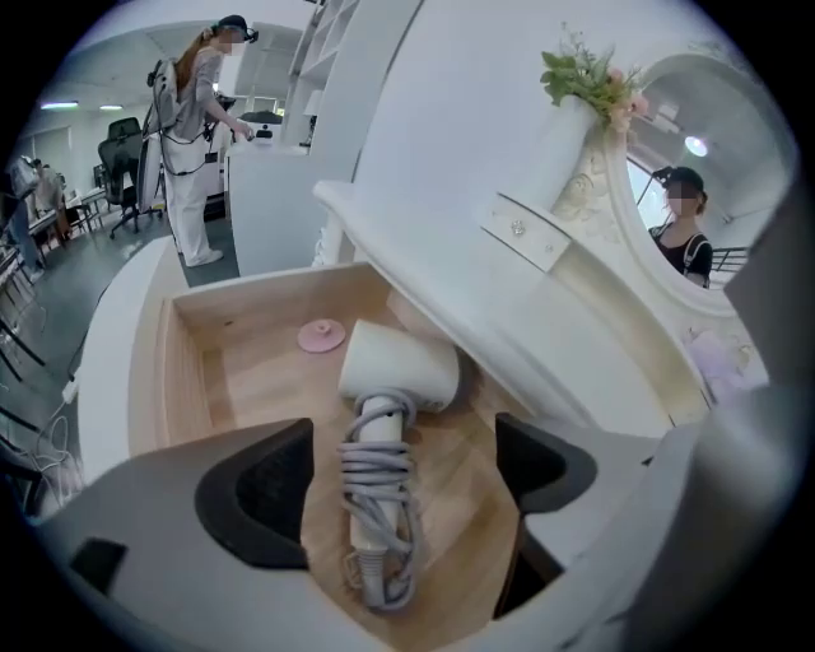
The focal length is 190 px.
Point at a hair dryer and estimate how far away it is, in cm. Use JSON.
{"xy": [382, 427], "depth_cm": 12.8}
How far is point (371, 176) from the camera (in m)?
0.738
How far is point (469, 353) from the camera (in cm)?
12.1
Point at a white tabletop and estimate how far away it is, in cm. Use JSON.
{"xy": [510, 318], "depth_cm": 13.1}
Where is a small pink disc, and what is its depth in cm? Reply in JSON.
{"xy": [321, 336], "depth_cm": 20.7}
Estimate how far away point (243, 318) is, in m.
0.154
